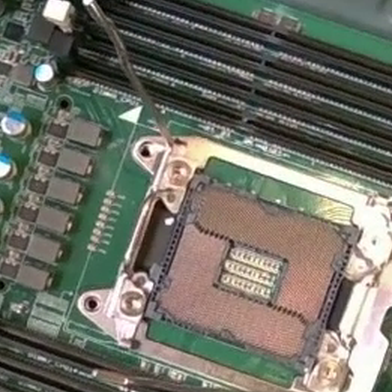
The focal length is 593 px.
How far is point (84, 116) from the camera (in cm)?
20.5
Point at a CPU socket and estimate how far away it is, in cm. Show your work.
Location: (246, 272)
Edges: (168, 244), (334, 303)
Apparent span = √((334 - 168)² + (303 - 244)²) = 176 px
Physical span ≈ 5.9 cm
Distance = focal length · physical span / apparent span = 593 · 5.9 / 176 = 19.9 cm
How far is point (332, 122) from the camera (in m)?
0.198
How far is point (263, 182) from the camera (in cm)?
20.3
